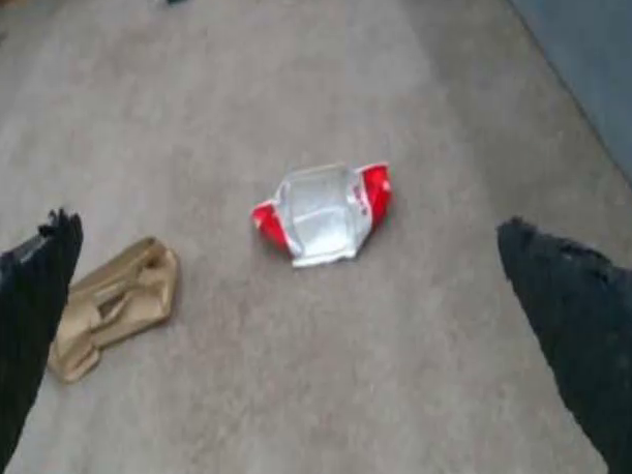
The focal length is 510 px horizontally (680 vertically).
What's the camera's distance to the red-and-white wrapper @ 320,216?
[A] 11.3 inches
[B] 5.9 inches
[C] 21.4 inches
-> [C] 21.4 inches
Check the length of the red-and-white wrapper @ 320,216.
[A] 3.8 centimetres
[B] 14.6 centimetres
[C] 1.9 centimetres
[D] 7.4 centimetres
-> [B] 14.6 centimetres
